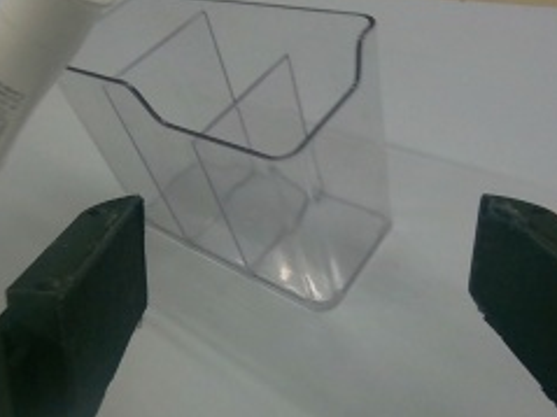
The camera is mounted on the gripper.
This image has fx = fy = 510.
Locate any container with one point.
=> x=329, y=152
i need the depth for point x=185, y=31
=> 21.3 cm
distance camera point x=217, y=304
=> 22.8 cm
